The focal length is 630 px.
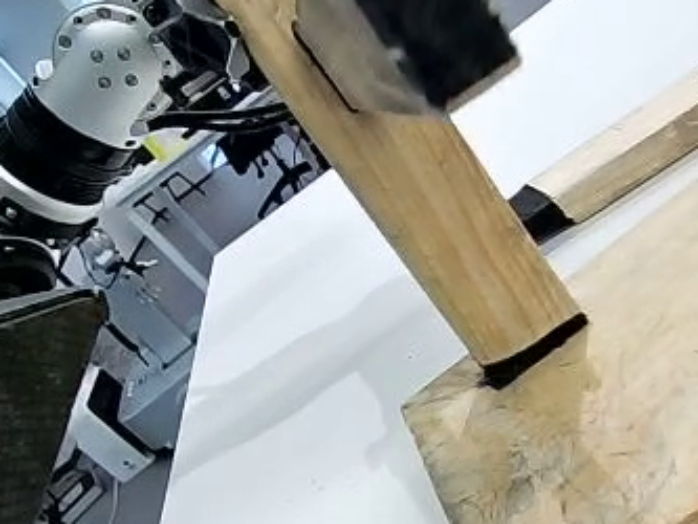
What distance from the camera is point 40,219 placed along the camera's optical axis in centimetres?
36.7

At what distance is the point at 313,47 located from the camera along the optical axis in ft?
0.637

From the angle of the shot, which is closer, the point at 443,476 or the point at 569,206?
the point at 443,476

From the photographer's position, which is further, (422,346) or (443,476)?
(422,346)

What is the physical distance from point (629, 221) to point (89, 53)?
10.60 inches

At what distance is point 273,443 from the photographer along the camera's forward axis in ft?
1.098

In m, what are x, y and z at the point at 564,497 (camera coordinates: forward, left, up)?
(0.168, -0.059, -0.064)

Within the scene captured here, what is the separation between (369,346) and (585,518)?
0.196 m

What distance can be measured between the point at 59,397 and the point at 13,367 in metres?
0.011

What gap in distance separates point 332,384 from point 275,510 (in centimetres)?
7.4

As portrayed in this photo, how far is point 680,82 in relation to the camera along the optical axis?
30.2 centimetres

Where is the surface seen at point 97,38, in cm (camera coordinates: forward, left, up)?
(32.2, 11.9, 10.7)

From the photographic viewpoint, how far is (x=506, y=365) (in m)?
0.222

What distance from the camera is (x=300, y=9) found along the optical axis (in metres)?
0.181

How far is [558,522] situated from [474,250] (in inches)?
3.53

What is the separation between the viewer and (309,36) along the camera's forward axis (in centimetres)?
18.8

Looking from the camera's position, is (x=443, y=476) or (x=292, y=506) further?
(x=292, y=506)

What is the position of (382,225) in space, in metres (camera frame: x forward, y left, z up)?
(0.213, -0.011, 0.012)

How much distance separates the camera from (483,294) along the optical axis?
21.6cm

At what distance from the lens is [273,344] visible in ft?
1.360
